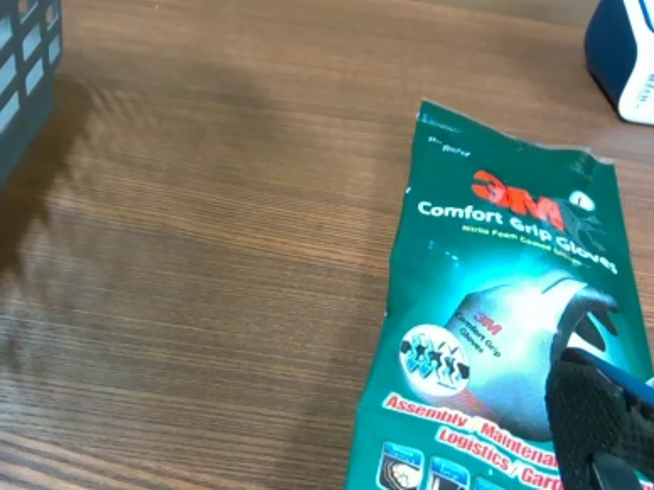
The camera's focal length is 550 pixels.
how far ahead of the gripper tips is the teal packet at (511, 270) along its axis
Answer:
Around 16.1 cm forward.
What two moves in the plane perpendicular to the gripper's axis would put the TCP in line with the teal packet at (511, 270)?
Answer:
Move the gripper 12.3 cm right and 8.8 cm down.
